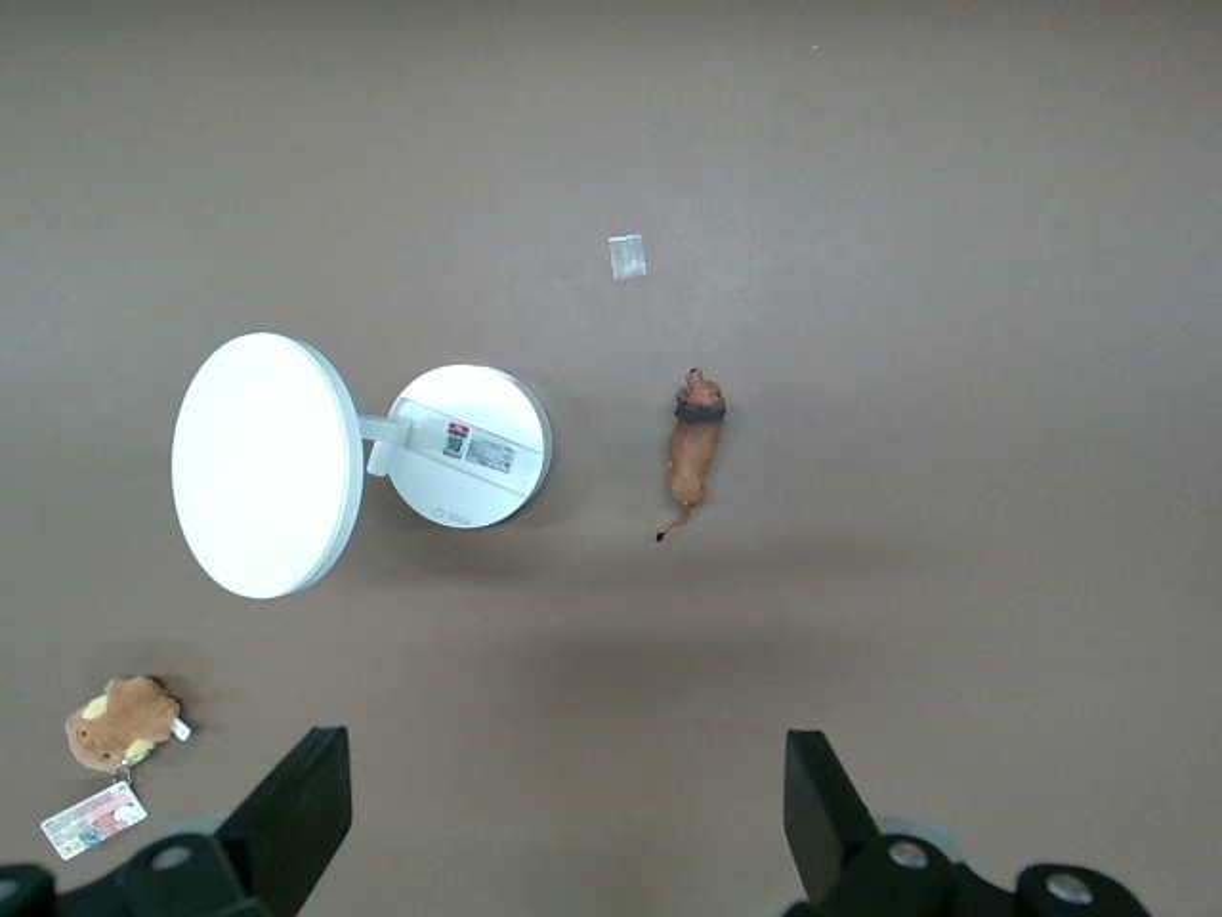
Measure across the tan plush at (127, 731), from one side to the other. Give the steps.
Physical span ≈ 5.9 cm
Edge pixels: (97, 697), (148, 754)
Apparent span = √((148 − 97)² + (754 − 697)²) = 76 px
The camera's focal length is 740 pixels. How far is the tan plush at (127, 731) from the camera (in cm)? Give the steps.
Distance = focal length × physical span ÷ apparent span = 740 × 5.9 ÷ 76 = 57.4 cm
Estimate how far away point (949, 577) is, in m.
0.541
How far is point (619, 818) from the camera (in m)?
0.578
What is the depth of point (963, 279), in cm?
51.9
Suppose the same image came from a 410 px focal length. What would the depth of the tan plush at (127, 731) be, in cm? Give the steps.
Distance = focal length × physical span ÷ apparent span = 410 × 5.9 ÷ 76 = 31.8 cm
